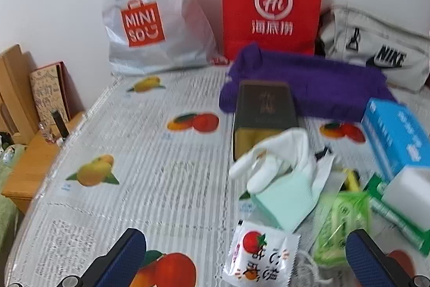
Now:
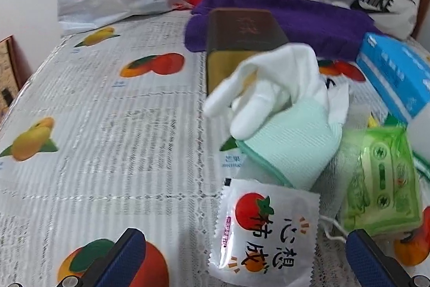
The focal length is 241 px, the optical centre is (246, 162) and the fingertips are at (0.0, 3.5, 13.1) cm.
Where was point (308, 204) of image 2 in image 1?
[291, 241]
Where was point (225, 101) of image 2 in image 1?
[244, 169]
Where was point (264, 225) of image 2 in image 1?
[260, 251]
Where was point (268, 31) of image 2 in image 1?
[282, 108]
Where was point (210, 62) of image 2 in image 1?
[236, 135]
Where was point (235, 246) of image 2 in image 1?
[240, 262]
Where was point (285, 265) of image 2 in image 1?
[270, 278]
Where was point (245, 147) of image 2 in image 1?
[256, 199]
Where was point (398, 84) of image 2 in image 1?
[387, 148]
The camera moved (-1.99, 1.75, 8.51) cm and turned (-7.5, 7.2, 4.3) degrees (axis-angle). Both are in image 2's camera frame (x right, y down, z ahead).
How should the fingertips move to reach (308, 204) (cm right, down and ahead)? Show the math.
In image 1: (291, 241)
Lens distortion: small
Corrected for the turn = (291, 241) rotated by (7.5, -7.2, -4.3) degrees = (264, 204)
Disparity in x = 264 - 308 = -44 px
Pixels from centre = 264 - 246 = 18 px
Depth = (focal length × move right - pixels from centre × move ahead) / disparity = (241 × (-1.99) - 18 × 8.51) / (-44) = (-479.59 - 153.18) / (-44) = -632.77 / (-44) = 14.4 cm
Right of the camera = (x - centre x) × depth / focal length = (308 - 246) × 14.4 / 241 = 3.7 cm
Down from the camera = (y - centre y) × depth / focal length = (204 - 162) × 14.4 / 241 = 2.5 cm
From the fingertips = (right, down, depth) - fingertips = (3.7, 2.5, 14.4) - (0.0, 3.5, 13.1) = (3.7, -1.0, 1.3) cm
Between the fingers? maybe
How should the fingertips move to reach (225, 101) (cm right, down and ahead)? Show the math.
In image 1: (244, 169)
Lens distortion: small
Corrected for the turn = (244, 169) rotated by (7.5, -7.2, -4.3) degrees = (213, 139)
Disparity in y = 139 - 101 = 38 px
Pixels from centre = 139 - 162 = -23 px
Depth = (focal length × move down - pixels from centre × move ahead) / disparity = (241 × 1.75 - (-23) × 8.51) / 38 = (421.75 - (-195.73)) / 38 = 617.48 / 38 = 16.2 cm
Right of the camera = (x - centre x) × depth / focal length = (225 - 246) × 16.2 / 241 = -1.4 cm
Down from the camera = (y - centre y) × depth / focal length = (101 - 162) × 16.2 / 241 = -4.1 cm
From the fingertips = (right, down, depth) - fingertips = (-1.4, -4.1, 16.2) - (0.0, 3.5, 13.1) = (-1.4, -7.6, 3.1) cm
Between the fingers? no
